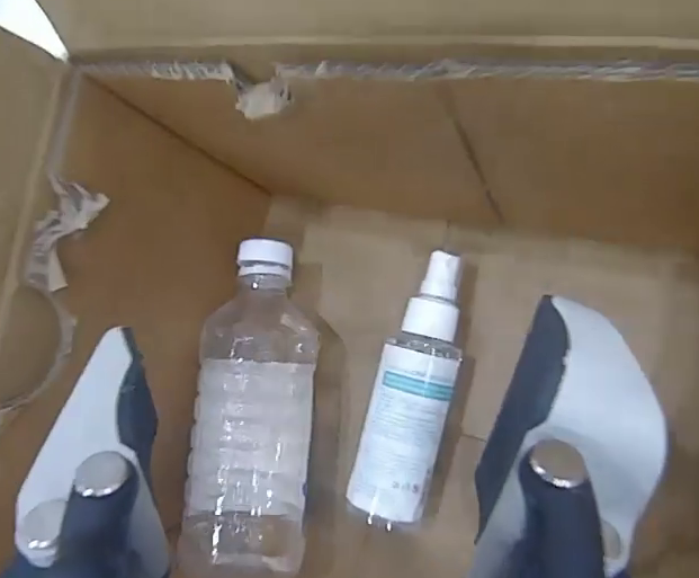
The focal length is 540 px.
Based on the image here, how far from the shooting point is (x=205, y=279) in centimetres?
30.4

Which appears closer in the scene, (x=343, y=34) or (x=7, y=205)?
(x=343, y=34)

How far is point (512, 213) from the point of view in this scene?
25.8cm

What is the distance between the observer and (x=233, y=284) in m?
0.32

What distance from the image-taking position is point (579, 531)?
0.07m

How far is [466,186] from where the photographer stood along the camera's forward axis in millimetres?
238

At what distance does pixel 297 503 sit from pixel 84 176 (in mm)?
186

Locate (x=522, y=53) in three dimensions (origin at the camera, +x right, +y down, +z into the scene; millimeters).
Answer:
(43, -59, 141)

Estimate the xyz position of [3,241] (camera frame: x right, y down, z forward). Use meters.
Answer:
(-0.138, -0.018, 0.209)

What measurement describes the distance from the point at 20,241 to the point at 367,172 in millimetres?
150

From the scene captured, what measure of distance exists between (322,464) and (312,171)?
0.531 feet

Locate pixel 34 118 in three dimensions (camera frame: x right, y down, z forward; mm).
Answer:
(-126, -67, 213)

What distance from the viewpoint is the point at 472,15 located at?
13.8 centimetres

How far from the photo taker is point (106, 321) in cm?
25.1

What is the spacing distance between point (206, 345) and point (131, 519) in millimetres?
212

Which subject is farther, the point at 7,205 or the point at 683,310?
the point at 683,310

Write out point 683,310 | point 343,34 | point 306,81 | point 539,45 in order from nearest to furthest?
point 539,45 < point 343,34 < point 306,81 < point 683,310

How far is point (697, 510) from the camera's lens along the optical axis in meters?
0.23

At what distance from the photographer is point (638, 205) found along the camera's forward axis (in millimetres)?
207

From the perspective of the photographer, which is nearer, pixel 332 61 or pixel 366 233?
pixel 332 61

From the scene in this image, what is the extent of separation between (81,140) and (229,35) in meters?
0.09

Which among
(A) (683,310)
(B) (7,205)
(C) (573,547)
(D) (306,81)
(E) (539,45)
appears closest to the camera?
(C) (573,547)

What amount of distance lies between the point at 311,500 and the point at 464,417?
0.10m
